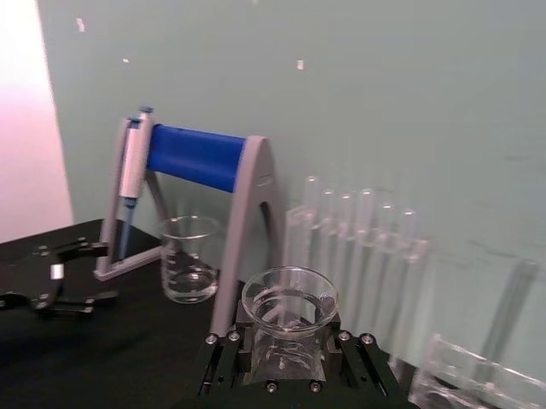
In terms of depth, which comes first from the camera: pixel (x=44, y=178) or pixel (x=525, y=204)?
pixel (x=525, y=204)
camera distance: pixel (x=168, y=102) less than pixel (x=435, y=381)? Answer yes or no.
No
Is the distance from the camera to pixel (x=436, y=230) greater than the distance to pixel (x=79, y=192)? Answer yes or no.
No
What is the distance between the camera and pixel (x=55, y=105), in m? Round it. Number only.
0.93
